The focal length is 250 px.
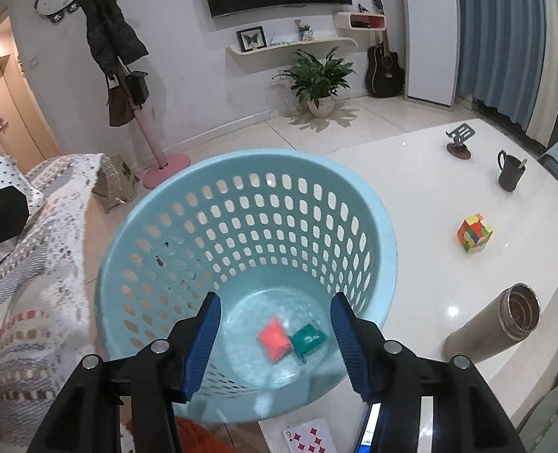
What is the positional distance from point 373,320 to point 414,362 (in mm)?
76

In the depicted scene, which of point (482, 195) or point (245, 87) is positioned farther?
point (245, 87)

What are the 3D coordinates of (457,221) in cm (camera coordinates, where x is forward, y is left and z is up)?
(46.1, -41.0, 1.7)

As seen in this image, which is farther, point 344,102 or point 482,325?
point 344,102

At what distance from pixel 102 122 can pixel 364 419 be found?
6.509ft

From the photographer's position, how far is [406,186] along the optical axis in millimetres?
552

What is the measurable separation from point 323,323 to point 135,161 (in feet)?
5.989

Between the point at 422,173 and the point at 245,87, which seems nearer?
the point at 422,173

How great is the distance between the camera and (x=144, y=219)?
0.822 feet

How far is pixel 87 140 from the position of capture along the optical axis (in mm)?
1317

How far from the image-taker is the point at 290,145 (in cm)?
150.0

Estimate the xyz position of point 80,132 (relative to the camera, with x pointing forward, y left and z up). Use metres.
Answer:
(1.249, 1.409, 0.693)

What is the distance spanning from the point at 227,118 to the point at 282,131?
0.446 metres

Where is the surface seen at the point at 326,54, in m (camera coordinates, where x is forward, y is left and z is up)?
(1.575, -0.370, 1.352)

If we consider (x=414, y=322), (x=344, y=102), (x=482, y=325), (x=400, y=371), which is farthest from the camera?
(x=344, y=102)

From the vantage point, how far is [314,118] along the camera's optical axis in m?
1.716

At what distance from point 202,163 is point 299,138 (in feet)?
4.545

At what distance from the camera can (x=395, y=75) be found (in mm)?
1774

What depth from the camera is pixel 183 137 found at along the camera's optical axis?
1.667 metres

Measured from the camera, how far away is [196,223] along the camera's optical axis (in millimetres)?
307

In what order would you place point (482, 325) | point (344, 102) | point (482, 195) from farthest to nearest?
point (344, 102) > point (482, 195) > point (482, 325)

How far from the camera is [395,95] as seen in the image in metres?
1.922

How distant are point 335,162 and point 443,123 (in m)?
1.936
